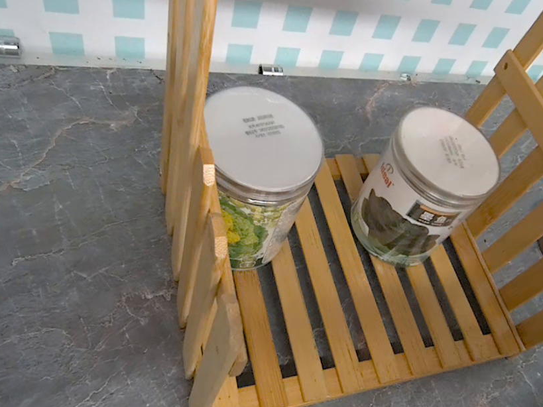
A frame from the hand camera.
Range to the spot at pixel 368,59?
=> 599 mm
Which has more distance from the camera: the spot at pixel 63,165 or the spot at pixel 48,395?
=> the spot at pixel 63,165
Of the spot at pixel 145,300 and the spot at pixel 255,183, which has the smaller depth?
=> the spot at pixel 255,183
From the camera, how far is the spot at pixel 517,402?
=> 364 mm
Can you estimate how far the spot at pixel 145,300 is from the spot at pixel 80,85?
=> 215 mm
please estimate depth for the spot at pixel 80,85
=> 438 mm
